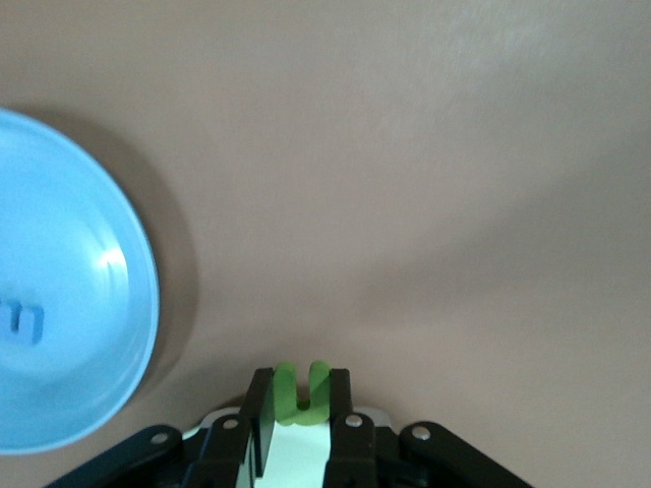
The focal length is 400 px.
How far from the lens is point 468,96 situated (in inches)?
8.46

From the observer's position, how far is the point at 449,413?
0.794 feet

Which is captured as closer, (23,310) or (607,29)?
(607,29)

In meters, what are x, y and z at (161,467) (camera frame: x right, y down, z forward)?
(-0.044, 0.058, 0.102)

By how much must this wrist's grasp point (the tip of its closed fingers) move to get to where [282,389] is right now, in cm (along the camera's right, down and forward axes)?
(-0.7, -0.4, -1.1)

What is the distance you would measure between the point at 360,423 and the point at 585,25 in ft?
0.754

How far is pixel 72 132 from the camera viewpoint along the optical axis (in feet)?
0.756

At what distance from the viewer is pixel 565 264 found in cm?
22.5

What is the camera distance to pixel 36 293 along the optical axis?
24.0 cm

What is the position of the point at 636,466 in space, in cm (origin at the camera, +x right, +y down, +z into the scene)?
(18.9, 13.5, 24.0)

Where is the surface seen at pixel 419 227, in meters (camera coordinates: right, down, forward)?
(0.053, -0.011, 0.227)

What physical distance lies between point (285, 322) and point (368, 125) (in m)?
0.126

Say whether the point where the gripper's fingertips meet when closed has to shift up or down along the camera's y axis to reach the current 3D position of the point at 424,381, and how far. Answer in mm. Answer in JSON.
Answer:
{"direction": "down", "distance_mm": 24}

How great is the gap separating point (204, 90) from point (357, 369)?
18.7 cm

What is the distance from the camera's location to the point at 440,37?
0.694 feet

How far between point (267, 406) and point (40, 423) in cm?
20.0

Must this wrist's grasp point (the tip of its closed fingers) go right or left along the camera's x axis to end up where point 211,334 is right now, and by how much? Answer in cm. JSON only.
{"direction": "left", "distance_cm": 6.2}

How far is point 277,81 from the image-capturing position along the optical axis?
22.0 centimetres

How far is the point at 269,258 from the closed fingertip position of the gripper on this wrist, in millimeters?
91

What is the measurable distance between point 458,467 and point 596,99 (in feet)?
0.692

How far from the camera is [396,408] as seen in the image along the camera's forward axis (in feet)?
0.799

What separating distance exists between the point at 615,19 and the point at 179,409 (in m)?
0.337

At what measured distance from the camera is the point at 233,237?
0.768ft

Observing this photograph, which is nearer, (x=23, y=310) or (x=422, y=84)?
(x=422, y=84)
